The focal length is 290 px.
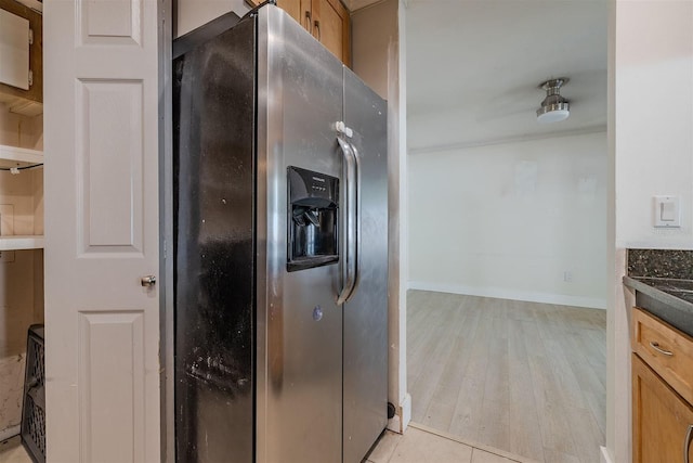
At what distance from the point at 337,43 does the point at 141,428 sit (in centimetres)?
198

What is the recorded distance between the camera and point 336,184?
1.11 m

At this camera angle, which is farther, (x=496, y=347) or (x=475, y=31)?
(x=496, y=347)

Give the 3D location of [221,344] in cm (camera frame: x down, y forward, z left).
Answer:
(37, 95, 41)

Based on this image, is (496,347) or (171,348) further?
(496,347)

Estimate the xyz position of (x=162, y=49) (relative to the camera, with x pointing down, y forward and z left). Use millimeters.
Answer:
(-673, 1058, 679)

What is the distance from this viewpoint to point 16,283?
4.61ft

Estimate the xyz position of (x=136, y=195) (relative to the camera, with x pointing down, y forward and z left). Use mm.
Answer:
(-128, 1026, 753)

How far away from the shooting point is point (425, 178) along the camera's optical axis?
512cm

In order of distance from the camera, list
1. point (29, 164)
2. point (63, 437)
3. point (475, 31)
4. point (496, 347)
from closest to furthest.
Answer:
1. point (63, 437)
2. point (29, 164)
3. point (475, 31)
4. point (496, 347)

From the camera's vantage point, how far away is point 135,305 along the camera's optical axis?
1025mm

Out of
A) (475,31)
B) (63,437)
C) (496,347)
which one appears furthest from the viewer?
(496,347)

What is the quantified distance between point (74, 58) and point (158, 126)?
1.17 ft

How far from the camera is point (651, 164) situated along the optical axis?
1.10 meters

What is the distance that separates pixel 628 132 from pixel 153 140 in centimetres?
181

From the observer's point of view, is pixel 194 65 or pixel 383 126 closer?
pixel 194 65

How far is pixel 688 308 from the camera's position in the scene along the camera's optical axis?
0.72 meters

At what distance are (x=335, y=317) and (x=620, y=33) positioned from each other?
158cm

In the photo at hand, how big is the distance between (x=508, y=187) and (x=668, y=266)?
12.3ft

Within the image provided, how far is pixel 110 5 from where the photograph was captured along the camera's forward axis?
1.02 metres

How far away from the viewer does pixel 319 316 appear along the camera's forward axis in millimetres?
1038

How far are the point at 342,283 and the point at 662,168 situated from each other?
1.30 meters

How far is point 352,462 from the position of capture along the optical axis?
126cm
